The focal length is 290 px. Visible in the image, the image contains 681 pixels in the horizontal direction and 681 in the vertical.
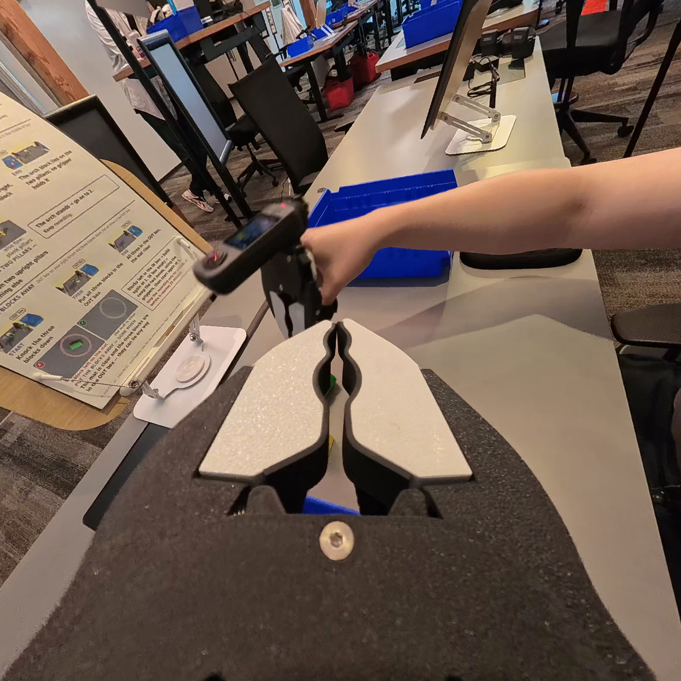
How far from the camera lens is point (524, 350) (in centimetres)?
40.1

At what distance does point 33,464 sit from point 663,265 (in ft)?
10.636

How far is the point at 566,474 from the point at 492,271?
1.094 feet

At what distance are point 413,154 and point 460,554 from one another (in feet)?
3.732

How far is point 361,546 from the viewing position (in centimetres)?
4.9

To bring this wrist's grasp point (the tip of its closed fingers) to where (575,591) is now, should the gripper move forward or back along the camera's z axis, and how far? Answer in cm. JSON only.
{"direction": "back", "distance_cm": 9.7}

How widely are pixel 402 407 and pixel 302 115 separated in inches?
71.25

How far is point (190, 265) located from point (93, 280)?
132 mm

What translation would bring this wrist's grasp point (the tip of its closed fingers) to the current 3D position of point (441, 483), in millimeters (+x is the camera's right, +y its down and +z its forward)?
(23, 40, -81)

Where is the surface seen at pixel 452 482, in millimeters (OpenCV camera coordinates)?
(25, 32, 63)

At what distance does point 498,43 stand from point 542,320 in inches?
61.93

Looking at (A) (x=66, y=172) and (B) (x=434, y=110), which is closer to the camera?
(A) (x=66, y=172)

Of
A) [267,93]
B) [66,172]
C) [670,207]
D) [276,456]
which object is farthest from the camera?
[267,93]

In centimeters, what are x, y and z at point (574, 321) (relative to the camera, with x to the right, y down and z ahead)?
(33.1, -2.7, 40.5)

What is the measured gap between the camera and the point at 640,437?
41.6 cm

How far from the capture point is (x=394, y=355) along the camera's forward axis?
10.3 centimetres

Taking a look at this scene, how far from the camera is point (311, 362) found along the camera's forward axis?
98 millimetres

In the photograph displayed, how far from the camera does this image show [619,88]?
6.897 ft

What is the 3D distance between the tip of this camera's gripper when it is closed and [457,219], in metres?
0.262

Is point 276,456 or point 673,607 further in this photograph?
point 673,607

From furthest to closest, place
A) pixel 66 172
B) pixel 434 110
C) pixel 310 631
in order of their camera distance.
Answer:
pixel 434 110 → pixel 66 172 → pixel 310 631

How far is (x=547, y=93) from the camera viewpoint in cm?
92.7

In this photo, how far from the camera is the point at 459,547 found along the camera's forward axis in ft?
0.160

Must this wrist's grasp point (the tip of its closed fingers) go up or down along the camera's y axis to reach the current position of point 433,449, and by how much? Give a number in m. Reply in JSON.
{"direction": "down", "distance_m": 0.035}

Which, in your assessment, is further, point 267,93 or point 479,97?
point 267,93

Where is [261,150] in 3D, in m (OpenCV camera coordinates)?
(-1.085, -2.594, 3.910)

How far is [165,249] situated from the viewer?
1.487ft
